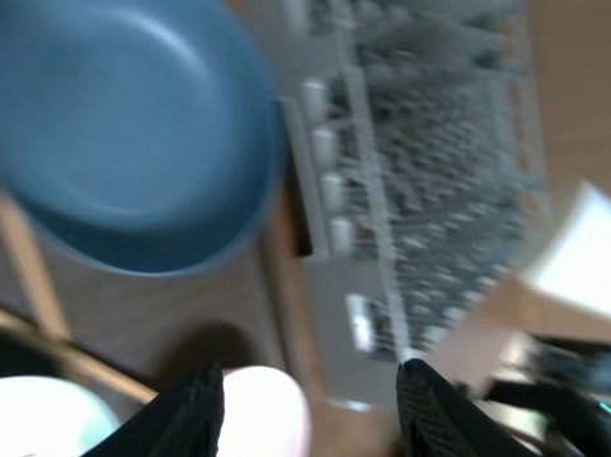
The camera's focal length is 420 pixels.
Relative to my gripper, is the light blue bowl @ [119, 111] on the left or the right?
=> left
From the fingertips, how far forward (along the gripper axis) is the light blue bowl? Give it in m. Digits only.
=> 0.225
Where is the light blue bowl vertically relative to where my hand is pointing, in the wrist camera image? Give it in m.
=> up: 0.021
